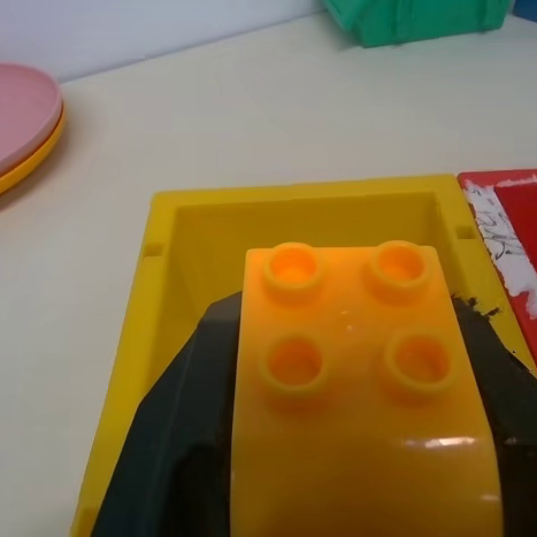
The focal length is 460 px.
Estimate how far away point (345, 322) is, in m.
0.068
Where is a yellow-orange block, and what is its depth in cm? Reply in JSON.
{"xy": [362, 434], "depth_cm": 5.9}
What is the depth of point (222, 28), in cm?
48.5
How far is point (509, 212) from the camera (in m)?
0.176
